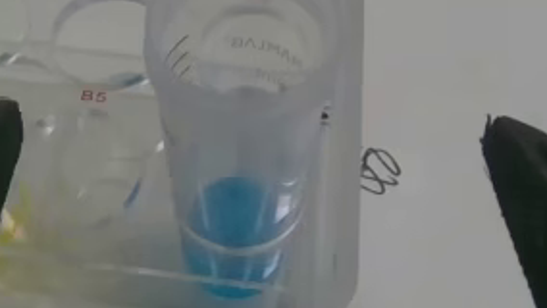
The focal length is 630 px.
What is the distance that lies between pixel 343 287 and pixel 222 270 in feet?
0.197

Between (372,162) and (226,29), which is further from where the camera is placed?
(372,162)

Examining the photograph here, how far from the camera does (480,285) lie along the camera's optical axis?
0.681 ft

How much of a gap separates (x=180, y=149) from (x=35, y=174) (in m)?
0.110

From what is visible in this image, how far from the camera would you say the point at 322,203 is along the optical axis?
0.215m

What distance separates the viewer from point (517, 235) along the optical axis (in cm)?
11.3

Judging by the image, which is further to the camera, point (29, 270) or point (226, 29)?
point (29, 270)

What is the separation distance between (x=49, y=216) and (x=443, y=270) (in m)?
0.129

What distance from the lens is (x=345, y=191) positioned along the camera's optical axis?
0.717 feet

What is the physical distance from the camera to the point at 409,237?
0.213 m

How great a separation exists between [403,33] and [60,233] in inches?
5.97

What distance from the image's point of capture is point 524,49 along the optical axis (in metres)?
0.255

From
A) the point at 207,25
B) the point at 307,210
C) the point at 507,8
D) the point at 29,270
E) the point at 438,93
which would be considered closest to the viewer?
the point at 207,25

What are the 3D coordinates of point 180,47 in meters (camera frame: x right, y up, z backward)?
(-0.016, 0.018, -0.103)

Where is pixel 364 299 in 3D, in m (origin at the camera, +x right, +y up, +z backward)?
(0.028, -0.046, -0.202)

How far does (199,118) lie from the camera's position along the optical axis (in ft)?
0.330

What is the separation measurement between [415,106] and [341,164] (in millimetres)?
38

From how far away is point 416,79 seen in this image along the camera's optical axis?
0.244m

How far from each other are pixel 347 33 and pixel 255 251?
0.130m

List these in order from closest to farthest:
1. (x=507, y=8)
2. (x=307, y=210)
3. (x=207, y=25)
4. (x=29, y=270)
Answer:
(x=207, y=25) → (x=29, y=270) → (x=307, y=210) → (x=507, y=8)

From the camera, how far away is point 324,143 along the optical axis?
22.7 cm

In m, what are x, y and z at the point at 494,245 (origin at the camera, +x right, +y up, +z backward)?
(0.072, -0.030, -0.215)
